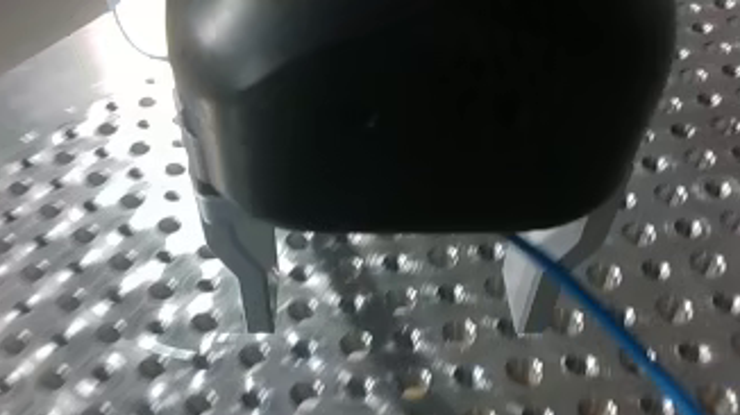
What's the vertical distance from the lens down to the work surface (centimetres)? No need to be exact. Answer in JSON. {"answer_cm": 16}
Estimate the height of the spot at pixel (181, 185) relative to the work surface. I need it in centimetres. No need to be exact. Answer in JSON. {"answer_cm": 0}
